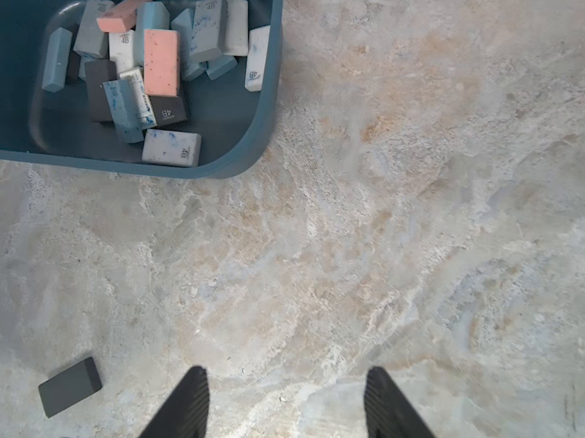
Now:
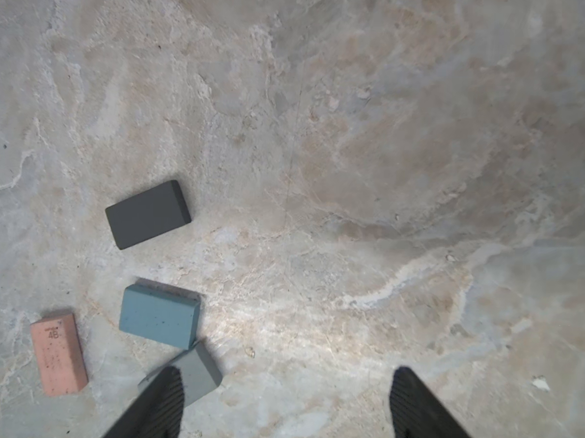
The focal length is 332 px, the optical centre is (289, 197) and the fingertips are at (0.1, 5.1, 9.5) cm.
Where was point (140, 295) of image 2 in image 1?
out of view
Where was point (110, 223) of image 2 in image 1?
[41, 397]
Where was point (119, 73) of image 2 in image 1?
[52, 281]
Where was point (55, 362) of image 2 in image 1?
out of view
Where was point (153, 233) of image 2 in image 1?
[74, 401]
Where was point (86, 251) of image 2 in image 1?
[26, 419]
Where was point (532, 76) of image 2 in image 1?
[316, 263]
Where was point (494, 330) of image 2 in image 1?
out of view
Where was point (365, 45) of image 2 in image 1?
[210, 250]
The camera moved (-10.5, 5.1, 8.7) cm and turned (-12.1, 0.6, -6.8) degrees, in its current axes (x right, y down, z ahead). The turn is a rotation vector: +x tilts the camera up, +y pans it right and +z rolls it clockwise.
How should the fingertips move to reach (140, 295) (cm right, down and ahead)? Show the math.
Match in image 1: out of view, so can't triangulate
Depth ≈ 19.1 cm
Right of the camera ≈ -8.6 cm
Down from the camera ≈ 5.3 cm
From the fingertips = (right, down, depth) - fingertips = (-8.6, 5.3, 19.1) - (0.1, 5.1, 9.5) = (-8.7, 0.2, 9.6) cm
If I closed now, would that point be between the fingertips? no
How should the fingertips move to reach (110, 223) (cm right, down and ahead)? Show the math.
Match in image 1: (41, 397)
Lens distortion: small
Without the rotation = (41, 397) rotated by (12.1, -0.6, 6.8) degrees = (41, 285)
Disparity in x = 41 - 110 = -69 px
Pixels from centre = 41 - 289 = -248 px
Depth = (focal length × move right - pixels from centre × move ahead) / disparity = (332 × (-10.5) - (-248) × 8.7) / (-69) = (-3486 - (-2157.6)) / (-69) = -1328.4 / (-69) = 19.3 cm
Right of the camera = (x - centre x) × depth / focal length = (110 - 289) × 19.3 / 332 = -10.4 cm
Down from the camera = (y - centre y) × depth / focal length = (223 - 197) × 19.3 / 332 = 1.5 cm
From the fingertips = (right, down, depth) - fingertips = (-10.4, 1.5, 19.3) - (0.1, 5.1, 9.5) = (-10.5, -3.6, 9.8) cm
If I closed now, would that point be between the fingertips? no
